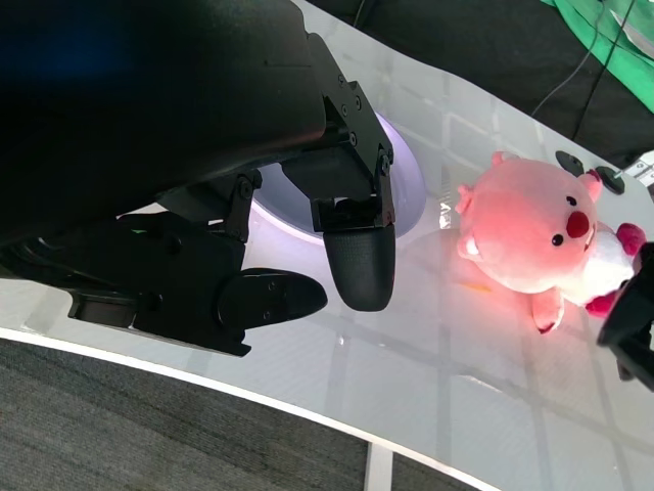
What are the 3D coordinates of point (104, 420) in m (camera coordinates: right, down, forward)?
(-0.426, 0.328, 0.750)

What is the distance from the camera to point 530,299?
0.407 metres

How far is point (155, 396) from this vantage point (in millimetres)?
807

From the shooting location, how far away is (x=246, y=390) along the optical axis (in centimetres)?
24.1

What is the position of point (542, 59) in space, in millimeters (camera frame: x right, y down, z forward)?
(461, -409, 884)

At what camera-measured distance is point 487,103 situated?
622 millimetres

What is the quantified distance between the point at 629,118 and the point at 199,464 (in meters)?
1.216

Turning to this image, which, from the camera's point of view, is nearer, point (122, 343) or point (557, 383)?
point (122, 343)

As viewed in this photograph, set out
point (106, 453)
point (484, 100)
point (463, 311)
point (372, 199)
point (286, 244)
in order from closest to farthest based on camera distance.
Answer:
point (372, 199)
point (286, 244)
point (463, 311)
point (484, 100)
point (106, 453)

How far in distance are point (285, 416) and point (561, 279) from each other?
2.341 ft

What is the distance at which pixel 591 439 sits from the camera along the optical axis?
1.120 ft

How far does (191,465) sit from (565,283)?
74.2 cm

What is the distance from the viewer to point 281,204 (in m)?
0.318

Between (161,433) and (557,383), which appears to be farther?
(161,433)

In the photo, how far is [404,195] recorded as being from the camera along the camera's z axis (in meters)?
0.364

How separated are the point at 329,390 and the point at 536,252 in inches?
8.01

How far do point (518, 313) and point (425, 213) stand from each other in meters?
0.131

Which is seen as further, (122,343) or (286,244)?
(286,244)

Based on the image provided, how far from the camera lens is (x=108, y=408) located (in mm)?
762

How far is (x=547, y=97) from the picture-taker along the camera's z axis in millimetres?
942

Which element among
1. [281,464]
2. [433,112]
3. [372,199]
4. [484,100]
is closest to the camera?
[372,199]

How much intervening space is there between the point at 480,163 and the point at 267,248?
1.108ft

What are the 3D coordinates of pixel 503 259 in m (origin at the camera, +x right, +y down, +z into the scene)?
(0.145, 0.012, 0.344)
